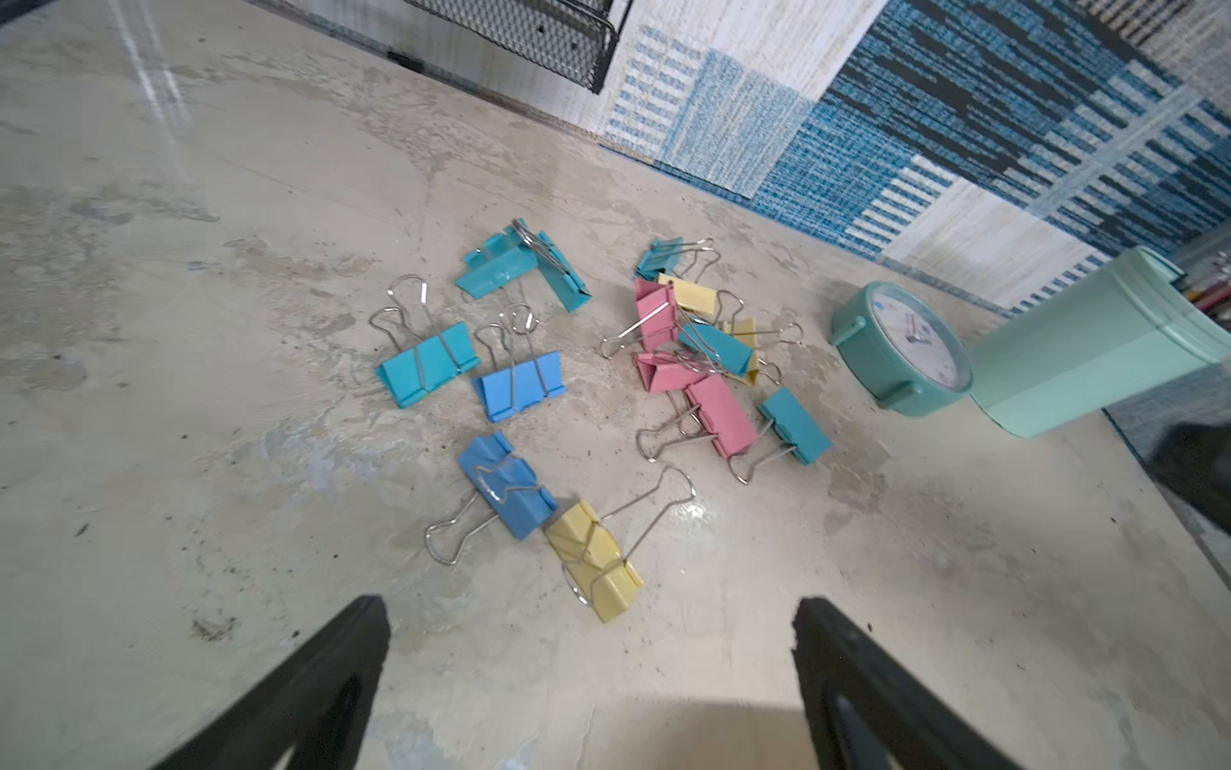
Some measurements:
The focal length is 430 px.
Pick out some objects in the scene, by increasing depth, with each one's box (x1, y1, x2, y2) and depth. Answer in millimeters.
yellow binder clip: [544, 464, 696, 623]; 203 mm
blue binder clip: [424, 431, 558, 566]; 206 mm
blue binder clip: [369, 275, 480, 408]; 228 mm
blue binder clip: [472, 303, 566, 422]; 240 mm
blue binder clip: [455, 226, 539, 299]; 251 mm
pink binder clip: [635, 373, 758, 463]; 281 mm
pink binder clip: [635, 350, 713, 392]; 283 mm
pink binder clip: [598, 280, 679, 359]; 283 mm
blue binder clip: [512, 219, 592, 313]; 292 mm
teal binder clip: [679, 320, 753, 377]; 295 mm
blue binder clip: [728, 387, 832, 485]; 302 mm
blue binder clip: [635, 237, 721, 283]; 356 mm
teal clock: [831, 282, 973, 416]; 373 mm

